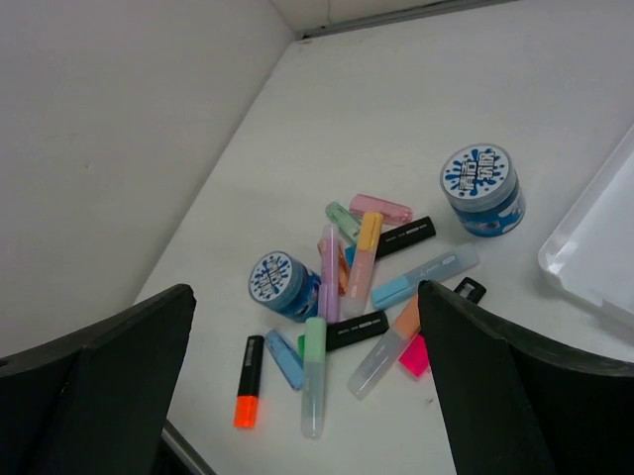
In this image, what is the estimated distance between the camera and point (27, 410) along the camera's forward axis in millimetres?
65

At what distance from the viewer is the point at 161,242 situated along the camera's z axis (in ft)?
2.367

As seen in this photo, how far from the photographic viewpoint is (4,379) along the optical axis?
6.2cm

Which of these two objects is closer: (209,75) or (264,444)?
(264,444)

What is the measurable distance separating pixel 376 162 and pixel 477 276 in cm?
21.2

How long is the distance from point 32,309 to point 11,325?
3.3cm

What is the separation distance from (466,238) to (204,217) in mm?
458

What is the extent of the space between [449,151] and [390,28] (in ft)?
1.007

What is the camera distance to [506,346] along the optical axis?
3.25 inches

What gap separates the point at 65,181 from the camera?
1.944 feet

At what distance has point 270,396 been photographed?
17.43 inches

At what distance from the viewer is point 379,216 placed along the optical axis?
433 millimetres

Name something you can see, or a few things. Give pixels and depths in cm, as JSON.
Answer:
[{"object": "orange-tipped marker", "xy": [247, 395], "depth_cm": 44.4}]

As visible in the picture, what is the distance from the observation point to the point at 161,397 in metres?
0.118

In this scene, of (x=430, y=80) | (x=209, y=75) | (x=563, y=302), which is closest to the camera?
(x=563, y=302)

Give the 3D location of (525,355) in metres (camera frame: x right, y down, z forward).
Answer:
(0.041, 0.023, 0.076)

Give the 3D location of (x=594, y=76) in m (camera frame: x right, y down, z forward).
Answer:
(0.288, -0.171, 0.404)

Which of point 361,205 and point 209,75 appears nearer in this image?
point 361,205
